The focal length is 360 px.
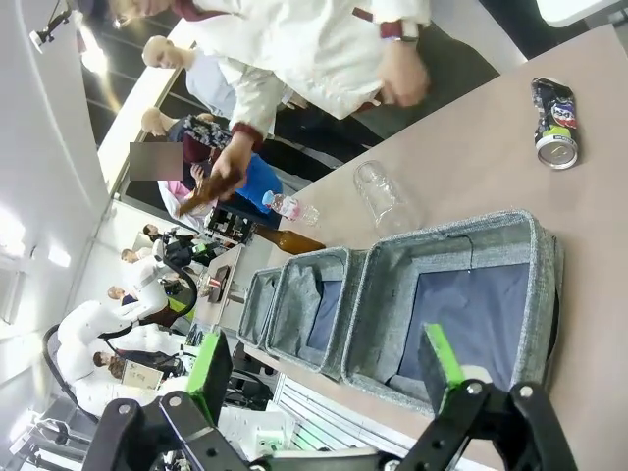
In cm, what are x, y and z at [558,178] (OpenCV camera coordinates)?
(31.1, -8.2, 37.3)

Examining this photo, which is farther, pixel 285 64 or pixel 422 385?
pixel 285 64

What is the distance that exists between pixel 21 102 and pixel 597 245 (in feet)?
10.886

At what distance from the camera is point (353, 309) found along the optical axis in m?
0.528

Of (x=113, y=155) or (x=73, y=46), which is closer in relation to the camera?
(x=73, y=46)

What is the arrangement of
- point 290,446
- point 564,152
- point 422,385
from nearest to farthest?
point 564,152
point 422,385
point 290,446

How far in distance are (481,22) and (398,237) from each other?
2.454 m

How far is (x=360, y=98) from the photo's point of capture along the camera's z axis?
2.486 ft

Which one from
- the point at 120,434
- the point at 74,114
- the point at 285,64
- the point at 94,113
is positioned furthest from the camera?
the point at 94,113

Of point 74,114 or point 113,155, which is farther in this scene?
point 113,155

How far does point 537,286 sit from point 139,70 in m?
6.607

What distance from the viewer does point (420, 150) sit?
68.1cm

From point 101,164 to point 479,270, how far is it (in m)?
5.629

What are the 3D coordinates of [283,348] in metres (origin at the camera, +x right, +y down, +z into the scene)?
(-0.072, 0.244, 0.792)

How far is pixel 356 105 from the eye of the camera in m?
0.782

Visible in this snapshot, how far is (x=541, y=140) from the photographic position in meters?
0.350

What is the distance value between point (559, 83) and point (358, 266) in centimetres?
42.6

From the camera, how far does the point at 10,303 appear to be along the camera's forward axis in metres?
2.419

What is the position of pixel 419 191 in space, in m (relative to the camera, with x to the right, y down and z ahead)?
(0.195, -0.095, 0.640)

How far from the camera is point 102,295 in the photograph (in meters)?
4.943

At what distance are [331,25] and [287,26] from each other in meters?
0.093

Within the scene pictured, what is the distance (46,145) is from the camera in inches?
104.90

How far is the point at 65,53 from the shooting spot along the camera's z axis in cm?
236.0
